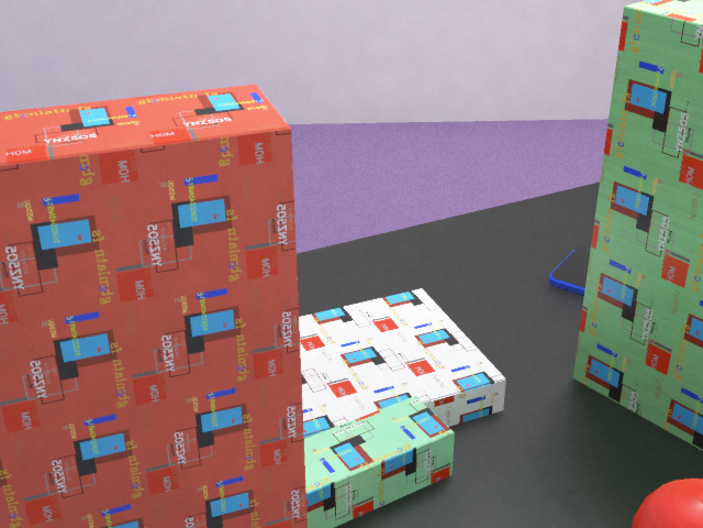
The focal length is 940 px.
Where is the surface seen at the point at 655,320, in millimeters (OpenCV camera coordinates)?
(218, 41, 663)

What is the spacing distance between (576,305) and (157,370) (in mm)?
526

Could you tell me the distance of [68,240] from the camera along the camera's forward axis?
14.13 inches

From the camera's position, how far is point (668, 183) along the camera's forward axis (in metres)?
0.617

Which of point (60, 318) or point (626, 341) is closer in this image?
point (60, 318)

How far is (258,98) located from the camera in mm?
395

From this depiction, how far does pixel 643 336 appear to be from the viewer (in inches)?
26.64

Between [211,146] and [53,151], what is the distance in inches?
2.24

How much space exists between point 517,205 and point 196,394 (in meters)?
0.667

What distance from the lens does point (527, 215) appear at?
3.276 feet

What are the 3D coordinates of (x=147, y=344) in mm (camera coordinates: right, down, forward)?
(-84, 33, 392)

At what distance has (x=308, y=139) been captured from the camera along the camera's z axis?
295.3 centimetres

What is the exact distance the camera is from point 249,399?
42.4 centimetres

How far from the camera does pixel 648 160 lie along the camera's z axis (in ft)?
2.043

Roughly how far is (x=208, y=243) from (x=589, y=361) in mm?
432

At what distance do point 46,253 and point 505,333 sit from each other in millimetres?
513

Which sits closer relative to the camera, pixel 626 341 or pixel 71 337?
pixel 71 337

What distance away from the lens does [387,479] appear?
0.617 metres

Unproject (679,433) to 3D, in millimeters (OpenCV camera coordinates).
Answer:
(242, 125, 681)

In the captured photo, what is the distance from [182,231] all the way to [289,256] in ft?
0.154
